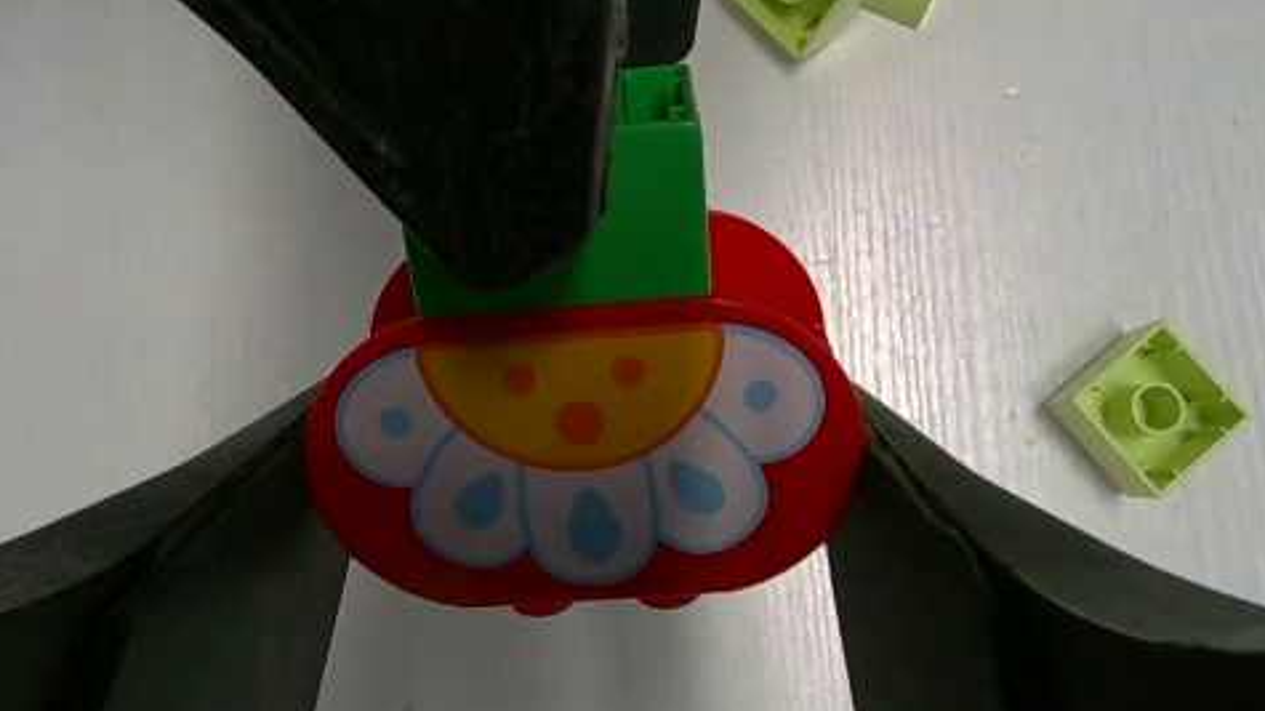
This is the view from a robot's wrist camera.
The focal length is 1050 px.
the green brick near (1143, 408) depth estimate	10.4in
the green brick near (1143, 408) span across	1.4in
